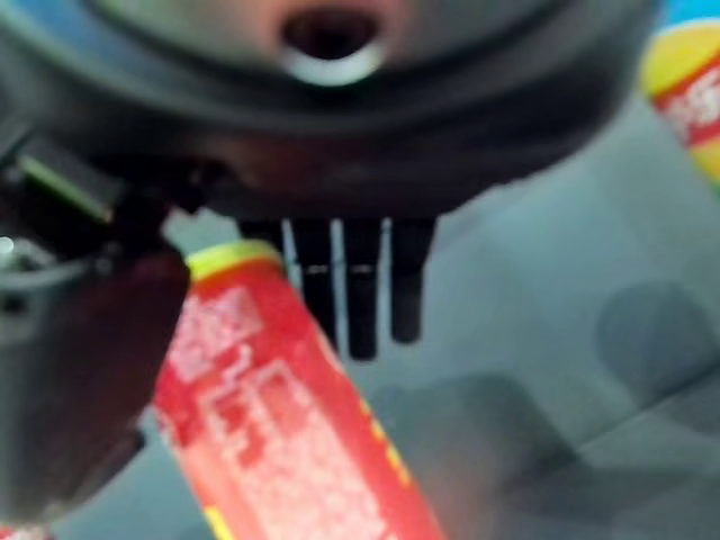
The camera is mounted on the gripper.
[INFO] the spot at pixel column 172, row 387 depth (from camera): 0.101 m
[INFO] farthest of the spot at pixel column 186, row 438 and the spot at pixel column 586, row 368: The spot at pixel column 586, row 368
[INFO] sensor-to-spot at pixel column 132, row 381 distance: 0.085 m
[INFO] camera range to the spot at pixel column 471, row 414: 0.266 m
